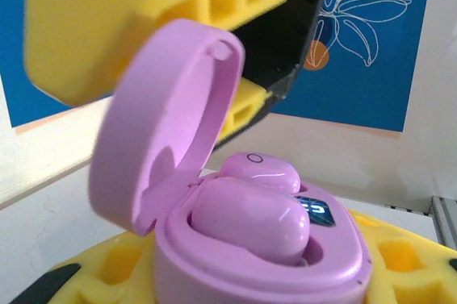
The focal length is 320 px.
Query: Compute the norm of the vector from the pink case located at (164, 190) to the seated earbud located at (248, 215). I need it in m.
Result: Approx. 0.03 m.
